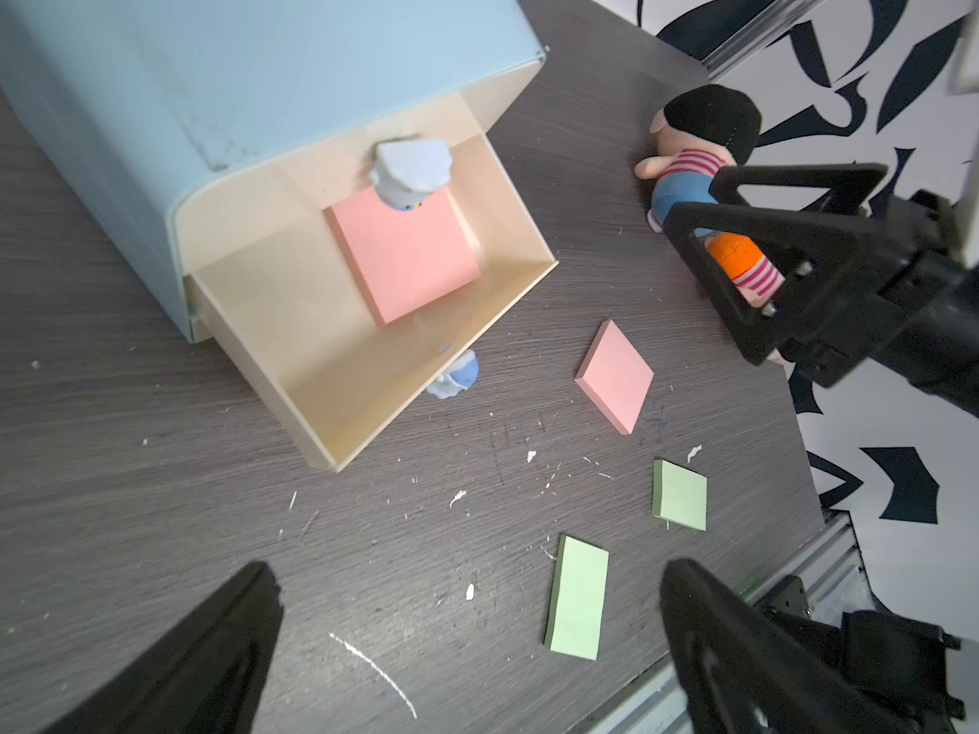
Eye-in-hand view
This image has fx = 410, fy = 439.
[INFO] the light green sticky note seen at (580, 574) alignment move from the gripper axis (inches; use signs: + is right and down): (3.8, 8.5)
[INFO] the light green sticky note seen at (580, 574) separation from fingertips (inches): 11.3
